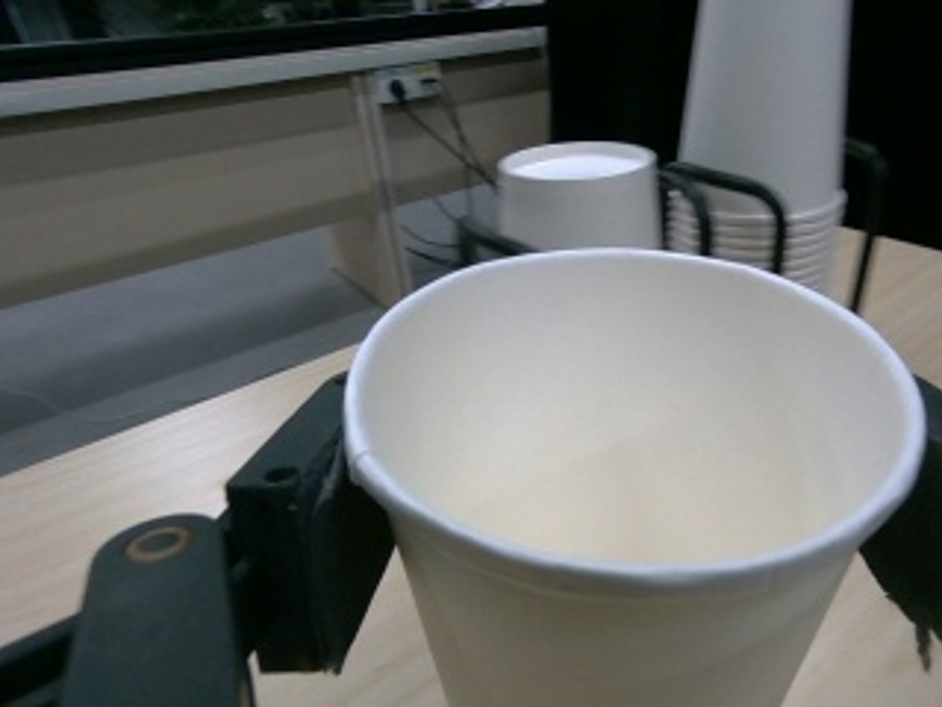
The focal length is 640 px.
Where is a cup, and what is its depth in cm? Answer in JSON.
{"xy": [578, 187], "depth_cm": 20.4}
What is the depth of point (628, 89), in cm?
122.2
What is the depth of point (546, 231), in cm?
21.3
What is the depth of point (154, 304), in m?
1.921
